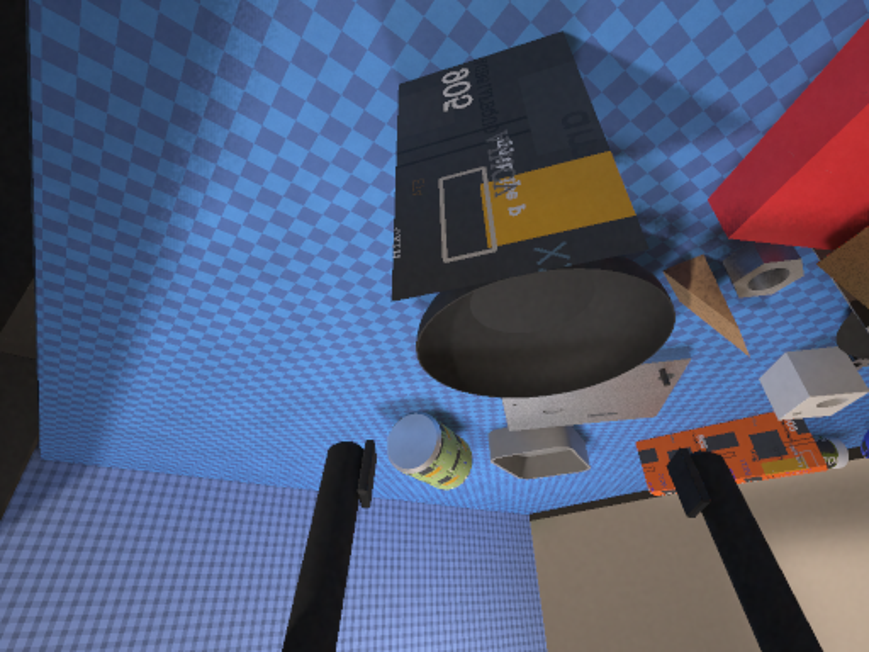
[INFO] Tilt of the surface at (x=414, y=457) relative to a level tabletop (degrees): 89 degrees
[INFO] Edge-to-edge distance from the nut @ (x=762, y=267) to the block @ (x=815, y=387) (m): 0.166m
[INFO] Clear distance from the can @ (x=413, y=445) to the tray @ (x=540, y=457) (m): 0.028m
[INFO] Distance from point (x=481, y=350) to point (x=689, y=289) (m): 0.164m
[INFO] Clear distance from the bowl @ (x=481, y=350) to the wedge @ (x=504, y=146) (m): 0.057m
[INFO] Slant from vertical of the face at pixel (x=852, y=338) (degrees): 70 degrees
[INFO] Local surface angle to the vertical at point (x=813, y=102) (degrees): 0 degrees
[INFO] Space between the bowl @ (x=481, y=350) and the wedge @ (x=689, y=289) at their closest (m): 0.020m
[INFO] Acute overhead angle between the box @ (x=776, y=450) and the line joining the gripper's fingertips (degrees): 40 degrees
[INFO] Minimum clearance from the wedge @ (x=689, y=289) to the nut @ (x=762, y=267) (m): 0.009m
